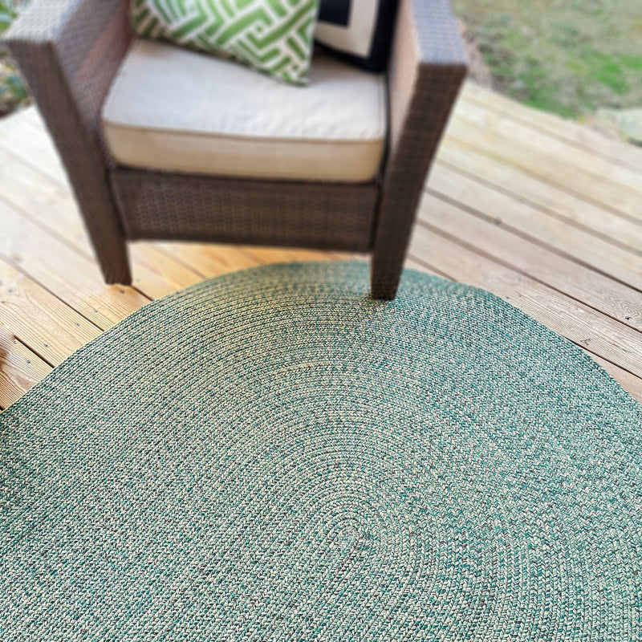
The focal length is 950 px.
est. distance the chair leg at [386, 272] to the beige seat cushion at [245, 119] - 0.4 m
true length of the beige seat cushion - 0.6 m
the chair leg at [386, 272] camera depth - 2.0 m
